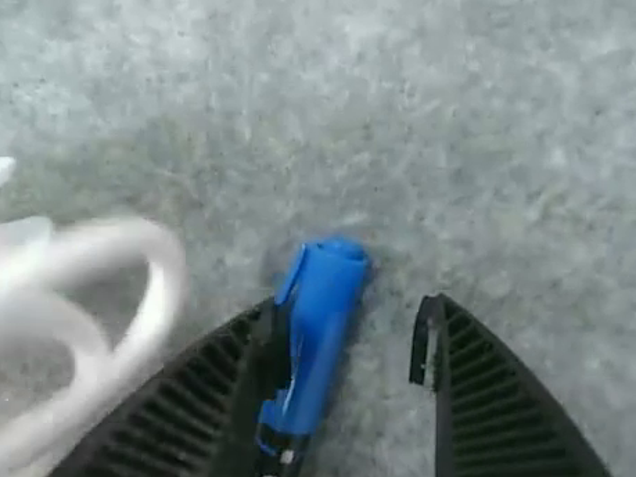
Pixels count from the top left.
- From where this photo was taken, how far away is the surface at (43, 42)? (Unit: inches) Digits only.
= 5.0
- Estimate the camera's range to the surface at (277, 327). (Unit: inches) Digits only.
= 4.6
- What's the camera's distance to the surface at (491, 139)? (Unit: inches) Digits only.
= 4.7
- In this picture, how far from the camera is the surface at (595, 340)? (Unit: inches) Digits only.
= 4.8
